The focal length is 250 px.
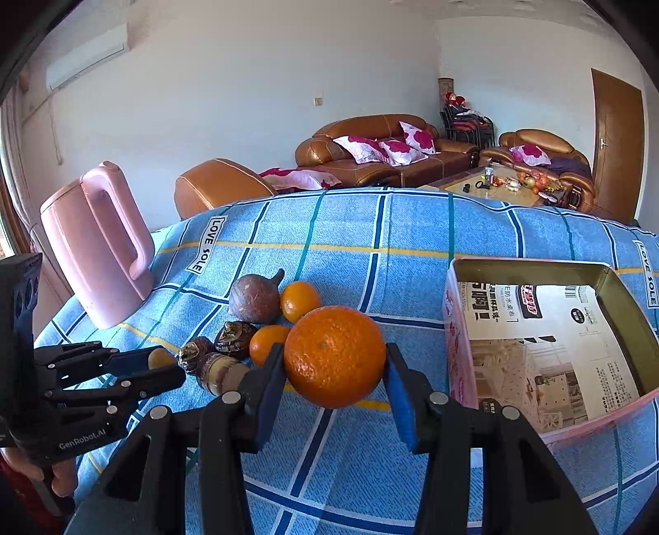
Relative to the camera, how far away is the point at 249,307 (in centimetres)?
20.3

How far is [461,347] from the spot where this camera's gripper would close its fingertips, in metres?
0.076

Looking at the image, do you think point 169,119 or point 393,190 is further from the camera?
point 169,119

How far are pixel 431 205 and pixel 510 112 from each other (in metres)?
4.018

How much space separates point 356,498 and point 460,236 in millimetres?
242

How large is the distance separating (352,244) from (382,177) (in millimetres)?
1755

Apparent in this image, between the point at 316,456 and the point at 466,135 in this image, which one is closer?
the point at 316,456

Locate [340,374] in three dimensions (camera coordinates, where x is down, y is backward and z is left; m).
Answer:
(0.035, -0.092, -0.003)

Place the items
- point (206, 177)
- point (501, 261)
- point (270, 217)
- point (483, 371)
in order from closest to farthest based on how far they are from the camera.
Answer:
1. point (483, 371)
2. point (501, 261)
3. point (270, 217)
4. point (206, 177)

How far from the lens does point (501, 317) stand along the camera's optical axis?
0.596 ft

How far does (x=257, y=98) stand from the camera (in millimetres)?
1767

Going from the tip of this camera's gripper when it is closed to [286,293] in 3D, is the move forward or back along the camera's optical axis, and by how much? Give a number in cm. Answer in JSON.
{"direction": "forward", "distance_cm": 8.6}

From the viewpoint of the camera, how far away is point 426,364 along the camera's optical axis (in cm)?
17.0

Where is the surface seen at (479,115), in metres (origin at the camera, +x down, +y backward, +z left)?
(-2.409, -2.580, -2.112)

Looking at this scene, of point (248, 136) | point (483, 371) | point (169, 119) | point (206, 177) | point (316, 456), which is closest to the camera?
point (316, 456)

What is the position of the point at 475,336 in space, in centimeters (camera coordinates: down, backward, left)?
(4.2, -17.7, -11.4)

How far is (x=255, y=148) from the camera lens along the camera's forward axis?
2.006 meters

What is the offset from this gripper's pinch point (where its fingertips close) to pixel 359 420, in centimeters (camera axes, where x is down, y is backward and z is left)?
(5.1, -1.6, -1.6)

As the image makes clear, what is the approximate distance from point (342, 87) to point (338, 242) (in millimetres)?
2825

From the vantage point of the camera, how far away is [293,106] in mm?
2003

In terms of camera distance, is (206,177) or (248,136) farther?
(248,136)

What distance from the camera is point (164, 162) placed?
1.572 m

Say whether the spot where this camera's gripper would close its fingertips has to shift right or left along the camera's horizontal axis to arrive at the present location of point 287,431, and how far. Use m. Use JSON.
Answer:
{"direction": "left", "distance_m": 0.030}

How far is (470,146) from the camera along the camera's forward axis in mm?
2534

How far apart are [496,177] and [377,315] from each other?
5.908 ft

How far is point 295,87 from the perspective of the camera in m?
1.908

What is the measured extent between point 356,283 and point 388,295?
34 millimetres
